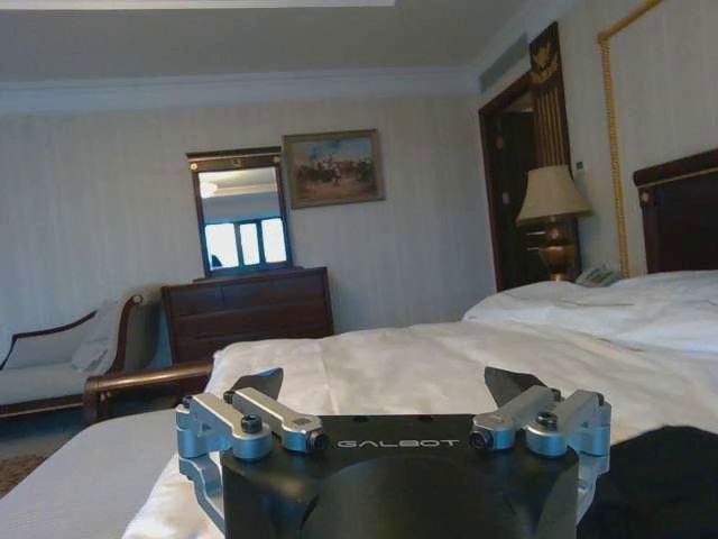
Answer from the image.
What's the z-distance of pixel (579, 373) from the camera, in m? 0.907 m
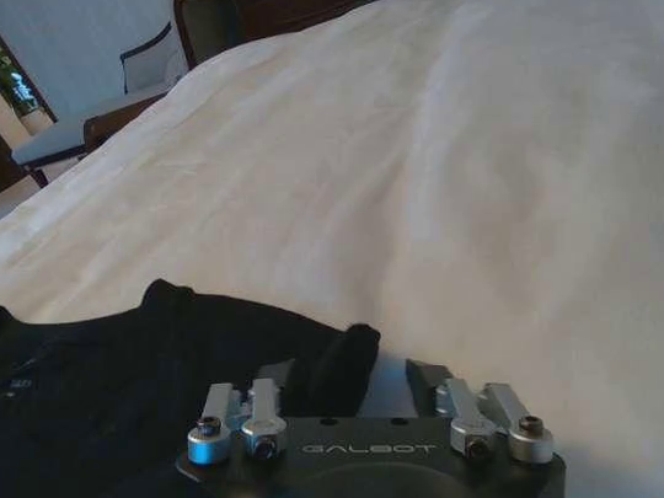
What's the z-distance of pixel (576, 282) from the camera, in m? 0.210 m
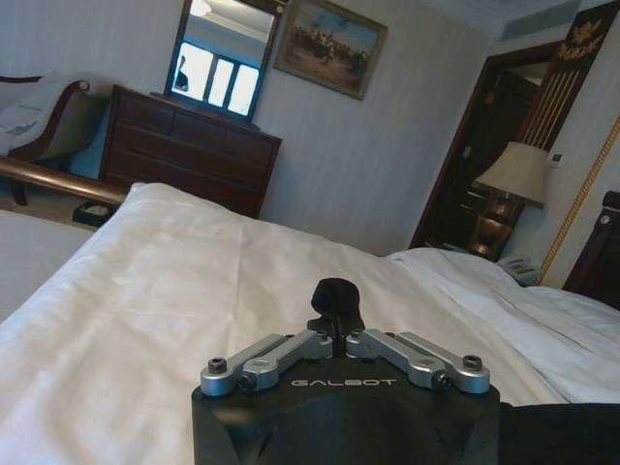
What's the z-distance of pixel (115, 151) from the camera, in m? 2.575 m
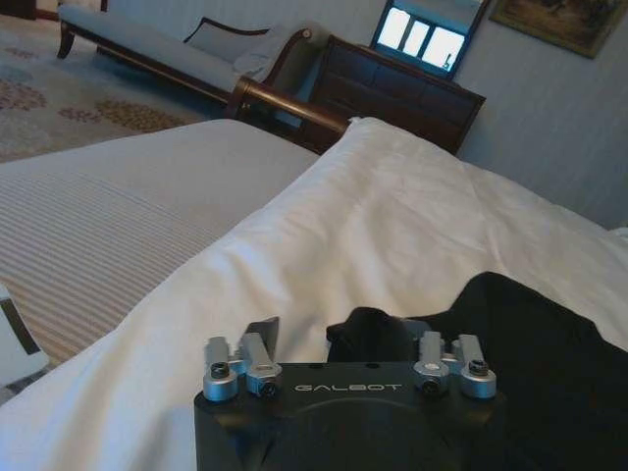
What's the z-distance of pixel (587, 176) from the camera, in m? 3.031 m
